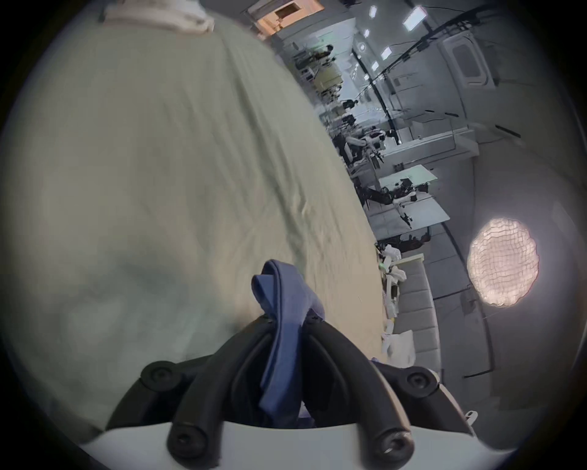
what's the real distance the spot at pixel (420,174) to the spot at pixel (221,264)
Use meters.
The distance is about 4.712 meters.
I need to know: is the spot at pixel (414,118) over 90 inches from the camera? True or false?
true
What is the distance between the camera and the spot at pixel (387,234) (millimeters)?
It's roughly 2903 millimeters from the lens.
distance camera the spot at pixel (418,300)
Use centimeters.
I'd estimate 103.3 centimeters.
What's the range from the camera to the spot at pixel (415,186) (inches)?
The camera is 97.1 inches from the spot at pixel (415,186).
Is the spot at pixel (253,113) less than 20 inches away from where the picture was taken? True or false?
true
